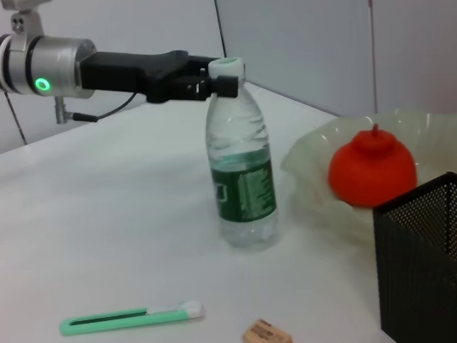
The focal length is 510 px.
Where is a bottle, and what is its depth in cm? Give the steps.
Pixel: (237, 134)
Edge pixels: (225, 58), (252, 244)
Apparent size = √((252 − 225)² + (244 − 58)²) = 188 px
Actual size ≈ 17.9 cm
Distance = focal length × actual size / apparent size = 510 × 17.9 / 188 = 48.6 cm
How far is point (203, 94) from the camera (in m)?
0.442
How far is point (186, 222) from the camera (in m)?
0.568
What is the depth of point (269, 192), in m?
0.480
